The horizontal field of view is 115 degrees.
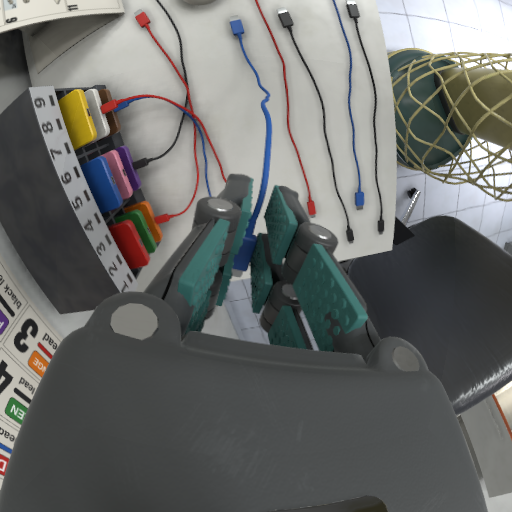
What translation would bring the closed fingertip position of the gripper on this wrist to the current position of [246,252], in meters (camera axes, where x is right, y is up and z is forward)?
(-0.003, -0.008, 0.018)

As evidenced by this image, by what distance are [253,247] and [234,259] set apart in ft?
0.045

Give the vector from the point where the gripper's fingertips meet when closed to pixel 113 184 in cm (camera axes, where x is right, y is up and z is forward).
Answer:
(-17.5, 7.9, 14.5)

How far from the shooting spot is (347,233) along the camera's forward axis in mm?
437

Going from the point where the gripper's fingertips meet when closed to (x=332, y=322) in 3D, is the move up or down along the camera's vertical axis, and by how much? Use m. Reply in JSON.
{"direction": "down", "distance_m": 0.028}

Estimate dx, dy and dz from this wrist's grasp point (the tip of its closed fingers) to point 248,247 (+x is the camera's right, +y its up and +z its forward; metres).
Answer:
(-0.002, -0.005, 0.016)

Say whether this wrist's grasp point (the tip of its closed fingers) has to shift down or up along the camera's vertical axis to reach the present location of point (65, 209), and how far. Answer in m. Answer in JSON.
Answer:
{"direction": "up", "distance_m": 0.041}

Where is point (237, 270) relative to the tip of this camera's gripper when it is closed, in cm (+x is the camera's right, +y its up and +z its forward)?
(-0.9, -1.9, 2.7)

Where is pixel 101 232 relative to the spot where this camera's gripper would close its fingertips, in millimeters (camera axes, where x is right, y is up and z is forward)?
(-184, 18, 139)

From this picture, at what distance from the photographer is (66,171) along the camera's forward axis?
21.1 cm

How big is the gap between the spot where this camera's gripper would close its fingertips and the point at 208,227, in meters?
0.057

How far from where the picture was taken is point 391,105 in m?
0.314

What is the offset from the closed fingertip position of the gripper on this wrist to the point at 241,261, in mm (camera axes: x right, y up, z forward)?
(-6, -13, 21)

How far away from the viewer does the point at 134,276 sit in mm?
347

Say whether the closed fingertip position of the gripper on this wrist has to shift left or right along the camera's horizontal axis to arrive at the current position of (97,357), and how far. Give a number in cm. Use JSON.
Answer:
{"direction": "left", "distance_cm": 1.9}

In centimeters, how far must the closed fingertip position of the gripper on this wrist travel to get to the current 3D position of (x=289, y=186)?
29.0

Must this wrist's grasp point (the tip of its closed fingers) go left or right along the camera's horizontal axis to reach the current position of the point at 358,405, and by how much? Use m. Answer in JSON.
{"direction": "right", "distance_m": 0.019}

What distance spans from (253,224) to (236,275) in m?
0.037

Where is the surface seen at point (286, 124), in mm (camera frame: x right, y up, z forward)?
(45, 194, 338)
